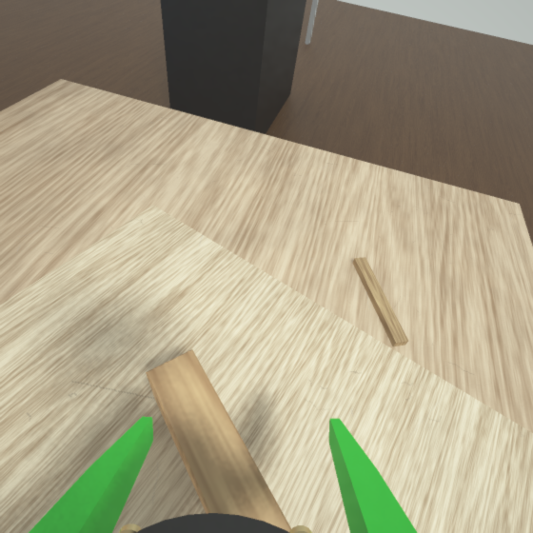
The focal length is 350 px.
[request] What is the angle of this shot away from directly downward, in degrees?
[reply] 41°
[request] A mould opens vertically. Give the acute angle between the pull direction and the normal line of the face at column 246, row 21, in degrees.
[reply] 90°
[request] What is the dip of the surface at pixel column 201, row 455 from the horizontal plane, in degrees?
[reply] 0°
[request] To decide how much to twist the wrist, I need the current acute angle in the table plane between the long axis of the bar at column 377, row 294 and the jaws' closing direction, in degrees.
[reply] 77°
